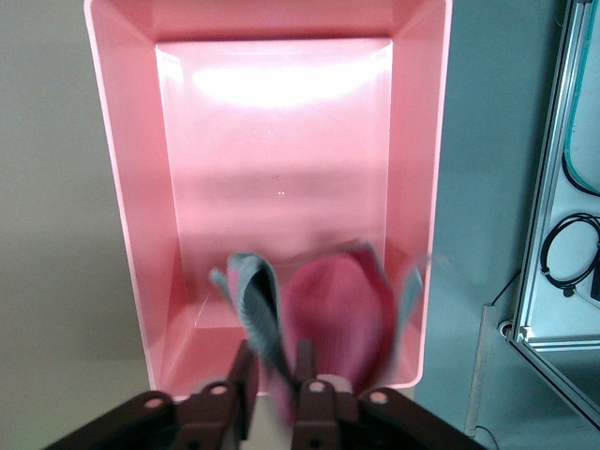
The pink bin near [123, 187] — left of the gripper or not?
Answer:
yes
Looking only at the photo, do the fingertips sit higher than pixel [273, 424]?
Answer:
yes
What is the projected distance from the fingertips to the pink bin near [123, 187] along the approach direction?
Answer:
11.8 centimetres
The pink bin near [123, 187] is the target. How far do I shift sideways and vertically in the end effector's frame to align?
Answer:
12.2 centimetres left / 7.6 centimetres up
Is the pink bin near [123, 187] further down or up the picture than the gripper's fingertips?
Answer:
up
